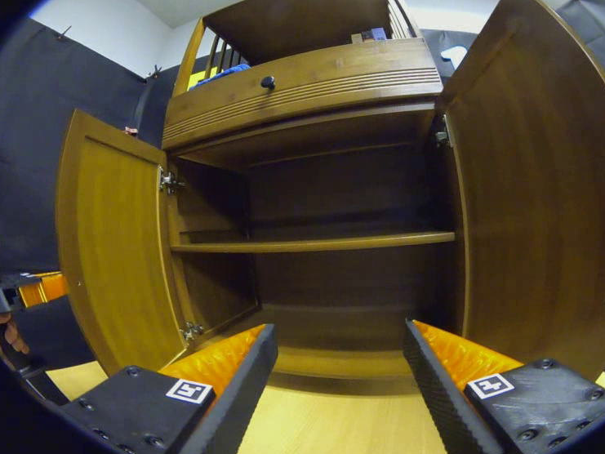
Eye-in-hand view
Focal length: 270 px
Quick one: the point at (229, 131) or the point at (205, 211), which is farther out from the camera?
The point at (205, 211)
Quick one: the point at (308, 133) or the point at (233, 194), which is farther out from the camera?
The point at (233, 194)
Quick one: the point at (271, 172) or the point at (471, 322), which is farther out from the camera?
The point at (271, 172)
Can you estimate how far the point at (362, 262) is from the point at (229, 131)?
About 524 mm
distance from camera to the point at (362, 262)?
About 728 mm
